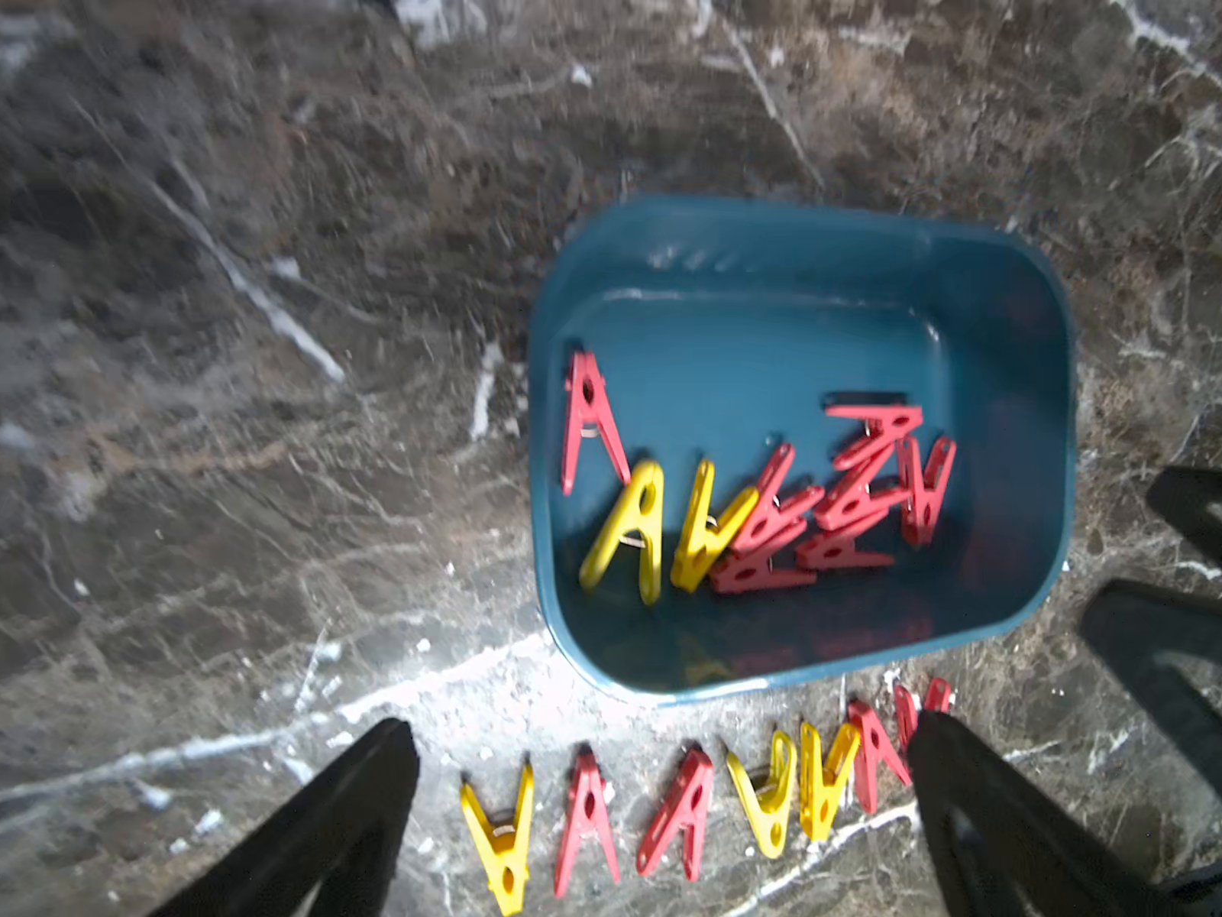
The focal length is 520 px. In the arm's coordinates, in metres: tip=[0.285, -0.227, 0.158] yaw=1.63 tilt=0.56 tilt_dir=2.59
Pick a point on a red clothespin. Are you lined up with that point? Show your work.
Red clothespin: at (590, 412)
Spot straight below the gripper: (555, 567)
Gap right in the picture: about 0.015 m
Gap up in the picture: about 0.061 m
Picture right, in the arm's axes = (cos(yaw), sin(yaw)) = (cos(1.63), sin(1.63)) = (-0.059, 0.998)
Picture up, in the arm's axes = (-sin(yaw), cos(yaw)) = (-0.998, -0.059)
Move = gap right * picture right + gap up * picture up = 0.015 * (-0.059, 0.998) + 0.061 * (-0.998, -0.059) = (-0.062, 0.011) m
Goal = tip + move = (0.285, -0.227) + (-0.062, 0.011) = (0.223, -0.216) m
Length of the move = sqrt((-0.062)^2 + 0.011^2) = 0.063 m
Lined up (within 0.02 m)? 0.063 >= 0.02, so no
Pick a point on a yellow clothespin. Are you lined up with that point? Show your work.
Yellow clothespin: at (499, 848)
Spot straight below the gripper: (555, 567)
Gap right in the picture: about -0.024 m
Gap up in the picture: about -0.112 m
Picture right, in the arm's axes = (cos(yaw), sin(yaw)) = (cos(1.63), sin(1.63)) = (-0.059, 0.998)
Picture up, in the arm's axes = (-sin(yaw), cos(yaw)) = (-0.998, -0.059)
Move = gap right * picture right + gap up * picture up = -0.024 * (-0.059, 0.998) + (-0.112) * (-0.998, -0.059) = (0.113, -0.017) m
Goal = tip + move = (0.285, -0.227) + (0.113, -0.017) = (0.398, -0.244) m
Length of the move = sqrt(0.113^2 + (-0.017)^2) = 0.114 m
Lined up (within 0.02 m)? 0.114 >= 0.02, so no
